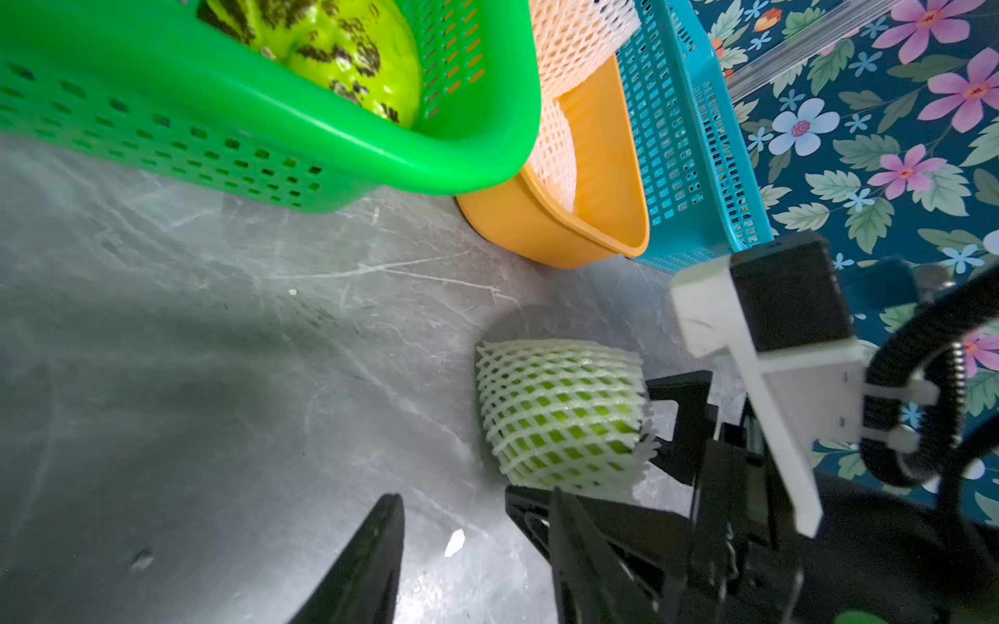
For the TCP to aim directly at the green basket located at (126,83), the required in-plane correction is 6.2 centimetres to the left and 9.4 centimetres up.
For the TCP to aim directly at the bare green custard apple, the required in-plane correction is 4.3 centimetres to the left and 10.9 centimetres up.
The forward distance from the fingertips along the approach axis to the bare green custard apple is 7.0 centimetres.
